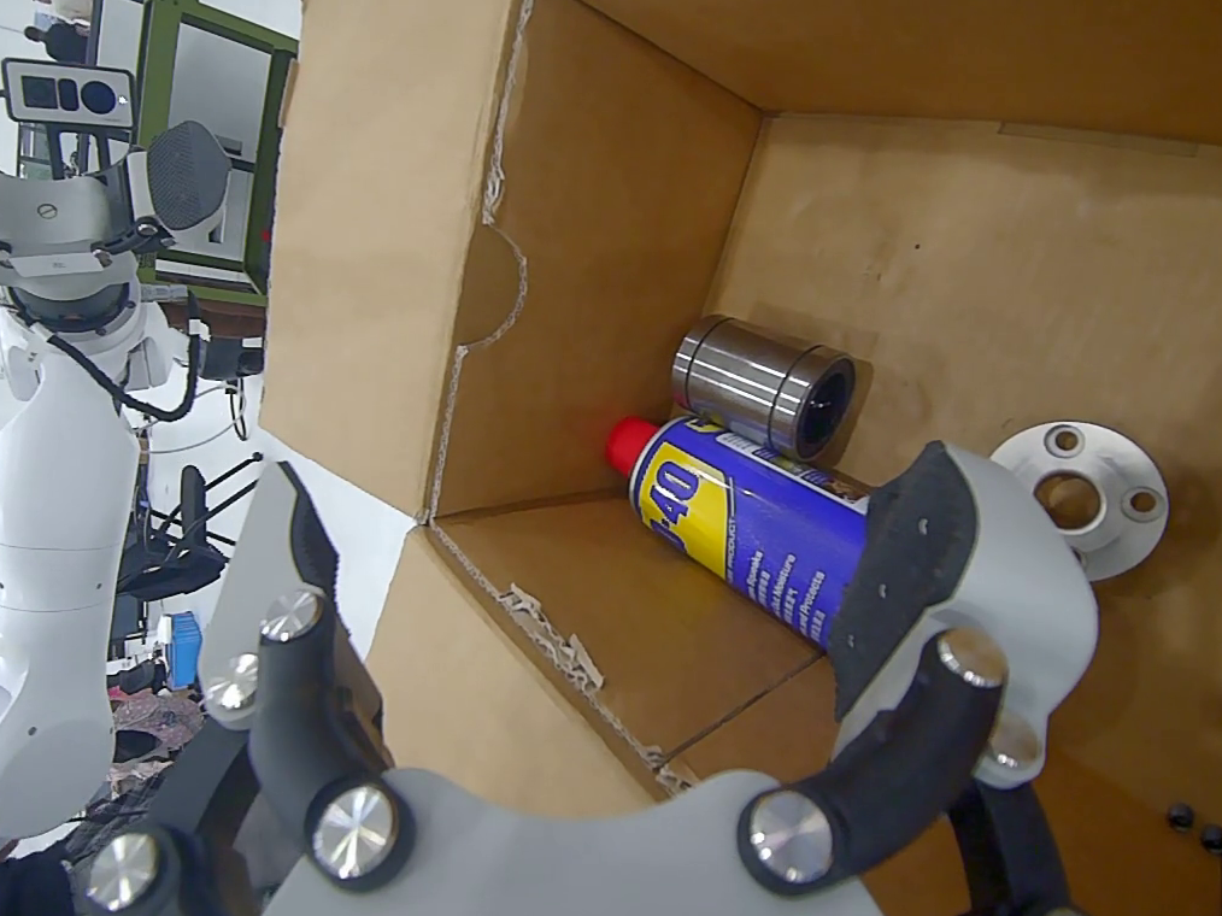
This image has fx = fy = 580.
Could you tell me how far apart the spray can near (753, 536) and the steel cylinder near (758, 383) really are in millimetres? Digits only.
66
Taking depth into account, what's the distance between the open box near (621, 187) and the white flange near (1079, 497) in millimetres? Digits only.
220
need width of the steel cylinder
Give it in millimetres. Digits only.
48
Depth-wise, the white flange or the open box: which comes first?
white flange
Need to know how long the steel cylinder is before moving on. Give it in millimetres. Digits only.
85
